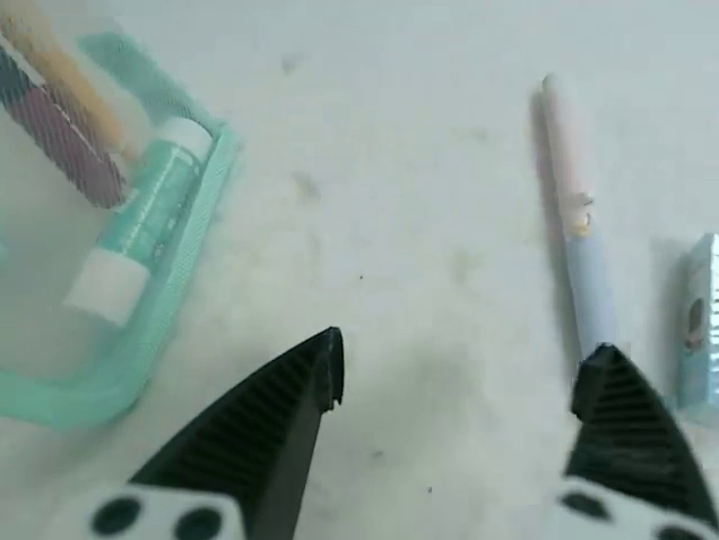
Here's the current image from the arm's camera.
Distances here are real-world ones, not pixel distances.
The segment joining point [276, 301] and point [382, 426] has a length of 6 cm.
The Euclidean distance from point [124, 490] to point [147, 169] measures 13 cm.
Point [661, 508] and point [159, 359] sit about 15 cm from each other.
